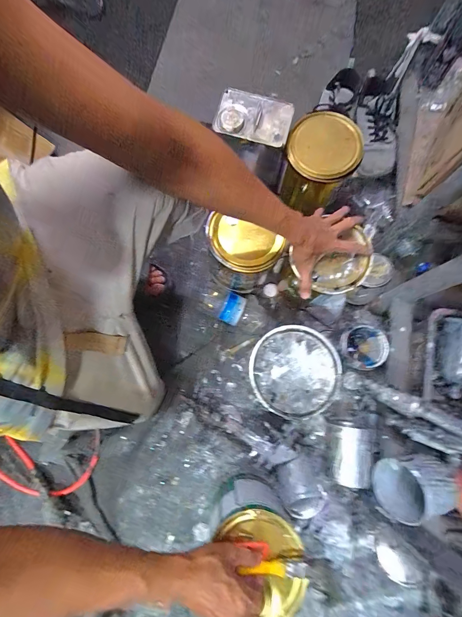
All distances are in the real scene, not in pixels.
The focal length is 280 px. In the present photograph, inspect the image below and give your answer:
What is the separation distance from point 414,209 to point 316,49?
0.834m

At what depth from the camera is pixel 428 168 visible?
610 mm

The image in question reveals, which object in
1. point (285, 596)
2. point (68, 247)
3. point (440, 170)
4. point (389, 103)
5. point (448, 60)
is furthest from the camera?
point (389, 103)

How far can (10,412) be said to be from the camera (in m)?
0.468

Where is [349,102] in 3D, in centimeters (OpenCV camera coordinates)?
(32.3, -56.2, 77.7)

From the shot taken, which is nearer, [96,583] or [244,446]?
[96,583]

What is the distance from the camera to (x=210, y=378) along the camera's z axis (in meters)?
0.698

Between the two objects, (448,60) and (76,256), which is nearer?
(76,256)

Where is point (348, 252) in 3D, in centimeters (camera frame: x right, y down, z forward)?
(22.8, -10.9, 55.3)

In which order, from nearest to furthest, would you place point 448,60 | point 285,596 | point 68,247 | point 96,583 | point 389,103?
point 96,583, point 68,247, point 285,596, point 448,60, point 389,103

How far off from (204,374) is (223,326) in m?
0.128

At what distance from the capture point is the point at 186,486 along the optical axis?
2.123 feet

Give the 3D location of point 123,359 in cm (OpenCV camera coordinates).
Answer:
(-19.1, 9.0, 50.8)

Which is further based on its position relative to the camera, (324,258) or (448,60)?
(448,60)

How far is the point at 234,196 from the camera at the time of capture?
38.2 centimetres

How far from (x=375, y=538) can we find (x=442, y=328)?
42.8cm

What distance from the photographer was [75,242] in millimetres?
406

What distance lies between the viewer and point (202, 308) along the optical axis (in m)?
0.715

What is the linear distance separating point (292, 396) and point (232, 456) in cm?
27.1

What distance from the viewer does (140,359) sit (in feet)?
1.760

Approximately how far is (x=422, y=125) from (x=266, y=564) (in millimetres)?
978

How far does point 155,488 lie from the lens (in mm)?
639

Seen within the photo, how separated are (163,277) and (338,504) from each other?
66.1 centimetres
